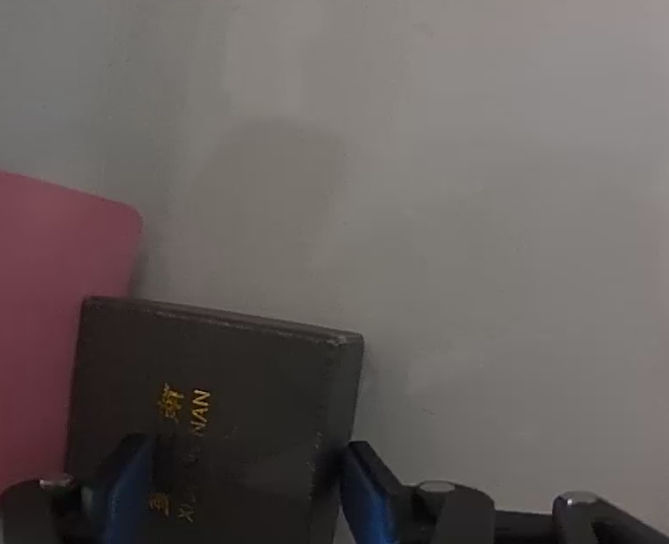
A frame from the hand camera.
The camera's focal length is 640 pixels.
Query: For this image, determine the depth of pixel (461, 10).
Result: That's 0.167 meters.
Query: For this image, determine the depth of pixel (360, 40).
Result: That's 0.176 meters.
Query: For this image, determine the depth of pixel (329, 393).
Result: That's 0.127 meters.
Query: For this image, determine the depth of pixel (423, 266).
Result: That's 0.168 meters.
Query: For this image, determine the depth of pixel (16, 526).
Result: That's 0.075 meters.
